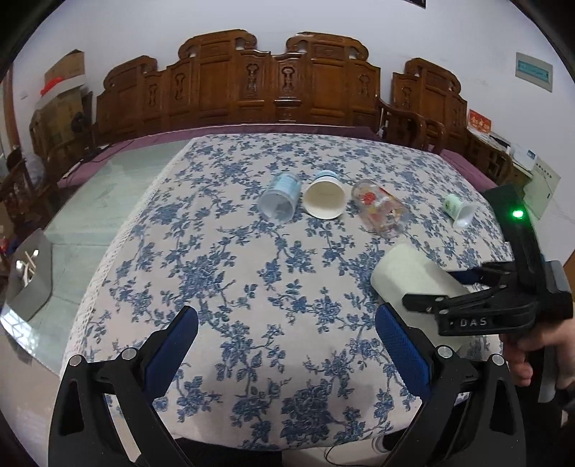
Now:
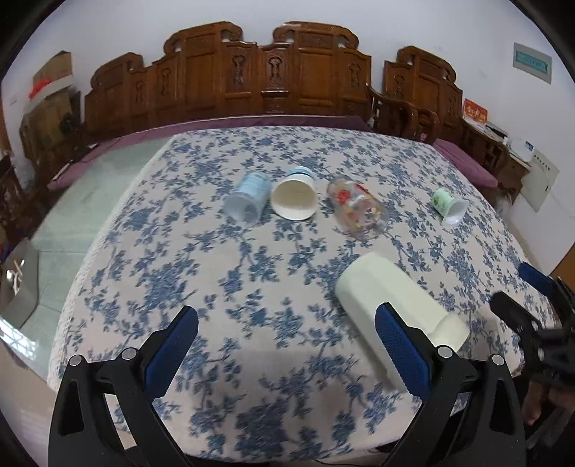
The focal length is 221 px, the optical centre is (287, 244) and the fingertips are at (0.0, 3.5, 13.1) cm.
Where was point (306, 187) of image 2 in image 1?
[337, 188]
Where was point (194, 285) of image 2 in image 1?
[232, 275]
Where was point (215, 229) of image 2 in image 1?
[249, 224]
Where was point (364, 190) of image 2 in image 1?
[387, 193]
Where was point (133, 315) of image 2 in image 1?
[168, 304]
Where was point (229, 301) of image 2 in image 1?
[270, 290]
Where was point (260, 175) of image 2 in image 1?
[291, 176]
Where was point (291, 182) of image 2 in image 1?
[323, 183]
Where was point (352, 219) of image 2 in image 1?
[375, 219]
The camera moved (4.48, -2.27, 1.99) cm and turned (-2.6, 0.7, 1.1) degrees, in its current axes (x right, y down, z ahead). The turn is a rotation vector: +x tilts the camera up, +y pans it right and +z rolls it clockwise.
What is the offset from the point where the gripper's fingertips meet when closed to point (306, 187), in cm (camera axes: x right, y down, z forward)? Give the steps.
Same point in image 1: (337, 188)
Lens distortion: small
Corrected for the turn = (337, 188) rotated by (2.6, -0.7, -1.1) degrees = (334, 176)
Shift in x = 334 − 306 = 28 px
Pixels from centre = 334 − 287 = 47 px
Depth = (focal length × move right − pixels from centre × move ahead) ÷ shift = (221 × 4.48 − 47 × 1.99) ÷ 28 = (990.08 − 93.53) ÷ 28 = 896.55 ÷ 28 = 32.0 cm
Right of the camera ≈ 2.9 cm
Down from the camera ≈ -8.4 cm
Offset = (right, down, depth) − fingertips = (2.9, -8.4, 32.0) − (0.0, 3.5, 13.1) = (2.9, -11.9, 18.9) cm
Would the fingertips close on that exact spot? no
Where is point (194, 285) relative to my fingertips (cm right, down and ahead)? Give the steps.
Same point in image 1: (232, 275)
Lens distortion: too large to triangulate
Depth by eye ≈ 26.2 cm
Right of the camera ≈ -11.8 cm
Down from the camera ≈ 5.2 cm
Offset = (right, down, depth) − fingertips = (-11.8, 5.2, 26.2) − (0.0, 3.5, 13.1) = (-11.8, 1.7, 13.1) cm
Would the fingertips close on that exact spot? no
